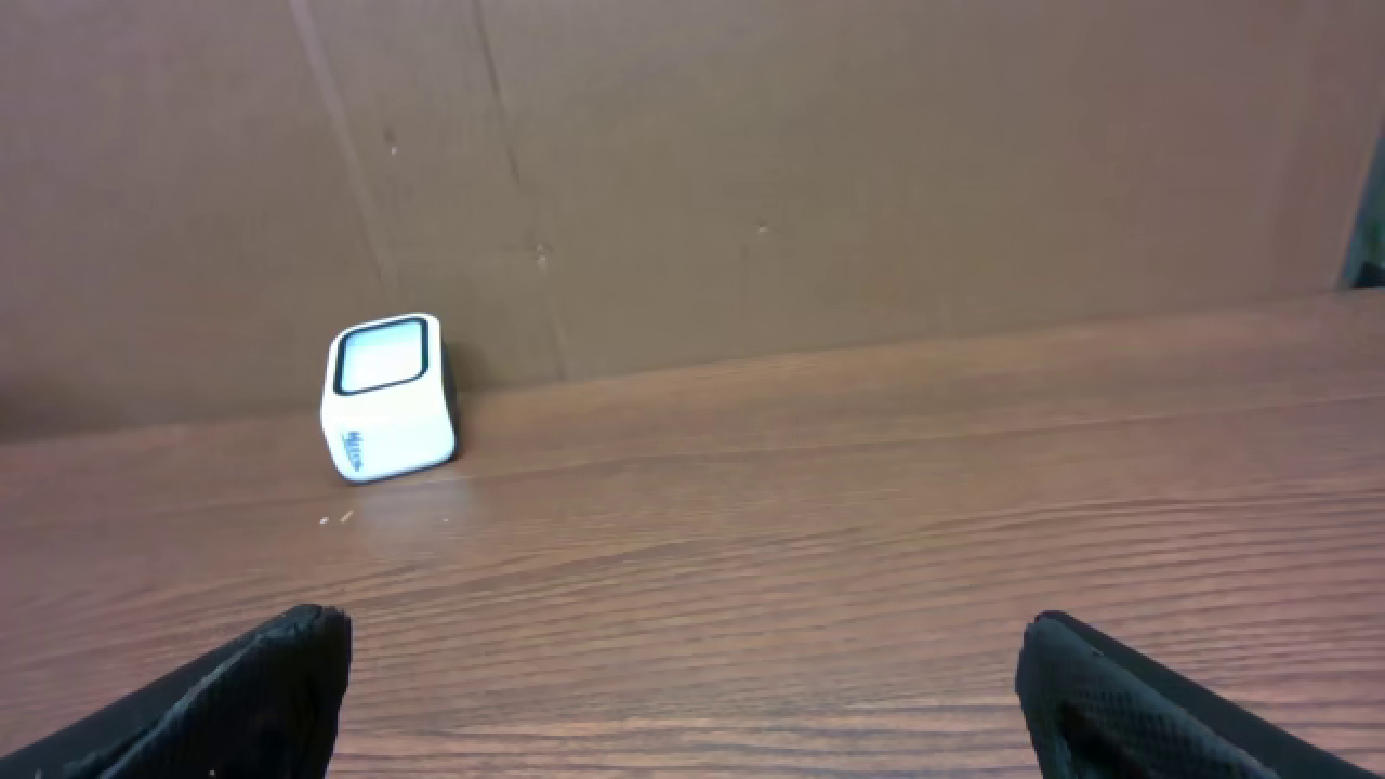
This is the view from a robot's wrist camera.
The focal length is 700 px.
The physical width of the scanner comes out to 0.09 metres.
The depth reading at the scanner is 0.52 metres.
